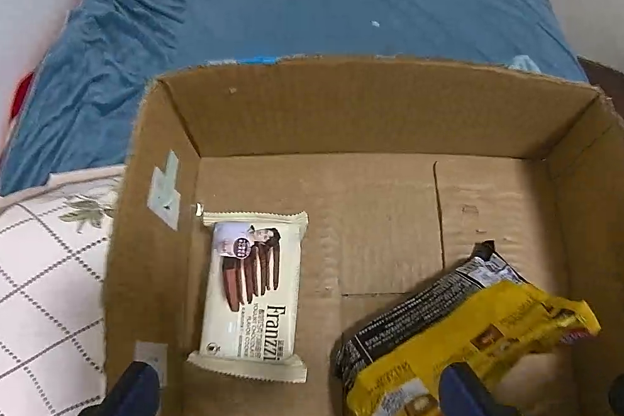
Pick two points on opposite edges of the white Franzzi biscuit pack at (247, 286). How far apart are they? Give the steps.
Physical size ~ 11.5 cm
Endpoints: (247, 377), (248, 212)
Apparent size = sqrt((248 - 247)**2 + (377 - 212)**2) = 165 px
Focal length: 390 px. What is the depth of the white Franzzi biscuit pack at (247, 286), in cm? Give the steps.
Distance = focal length * physical size / apparent size = 390 * 11.5 / 165 = 27.2 cm
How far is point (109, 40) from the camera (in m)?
0.797
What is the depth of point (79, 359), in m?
0.265
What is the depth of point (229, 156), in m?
0.321
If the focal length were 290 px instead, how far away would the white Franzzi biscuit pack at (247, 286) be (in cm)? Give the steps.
Distance = focal length * physical size / apparent size = 290 * 11.5 / 165 = 20.2 cm
